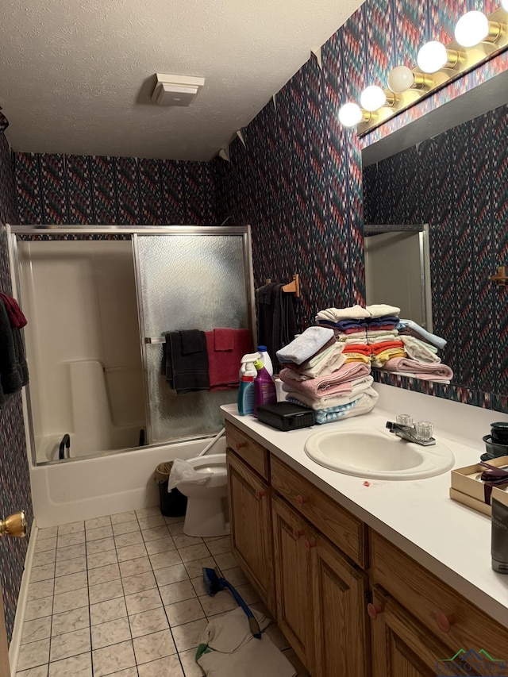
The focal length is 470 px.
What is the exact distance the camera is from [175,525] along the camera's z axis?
8.95 ft

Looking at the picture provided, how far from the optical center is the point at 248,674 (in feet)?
5.24

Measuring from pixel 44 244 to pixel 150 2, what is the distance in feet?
7.24

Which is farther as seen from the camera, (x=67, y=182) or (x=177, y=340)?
(x=67, y=182)

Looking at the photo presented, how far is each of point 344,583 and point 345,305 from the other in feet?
4.01

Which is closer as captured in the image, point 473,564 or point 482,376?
point 473,564

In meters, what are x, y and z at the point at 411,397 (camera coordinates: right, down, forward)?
(0.58, 0.22, 1.73)

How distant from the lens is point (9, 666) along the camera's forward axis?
41.2 inches

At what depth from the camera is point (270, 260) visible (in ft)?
9.41

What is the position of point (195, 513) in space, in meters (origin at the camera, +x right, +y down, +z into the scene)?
(-0.32, 0.96, 2.59)

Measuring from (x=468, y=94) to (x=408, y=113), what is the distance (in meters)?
0.29

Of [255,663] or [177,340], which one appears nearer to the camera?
[255,663]

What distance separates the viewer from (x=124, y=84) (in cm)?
240

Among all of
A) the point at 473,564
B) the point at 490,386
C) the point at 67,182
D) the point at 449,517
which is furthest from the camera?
the point at 67,182

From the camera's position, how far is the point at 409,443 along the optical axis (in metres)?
1.44

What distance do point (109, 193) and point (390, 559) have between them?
10.7 ft

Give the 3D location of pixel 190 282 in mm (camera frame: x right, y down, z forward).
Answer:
(-401, -358, 2984)

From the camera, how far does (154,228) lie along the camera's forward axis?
288 centimetres

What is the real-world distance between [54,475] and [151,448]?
0.58 metres

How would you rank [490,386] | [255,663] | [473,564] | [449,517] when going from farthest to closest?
[255,663]
[490,386]
[449,517]
[473,564]

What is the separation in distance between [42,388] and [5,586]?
200cm

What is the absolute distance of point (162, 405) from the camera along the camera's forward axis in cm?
300

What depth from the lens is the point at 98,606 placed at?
2049 millimetres
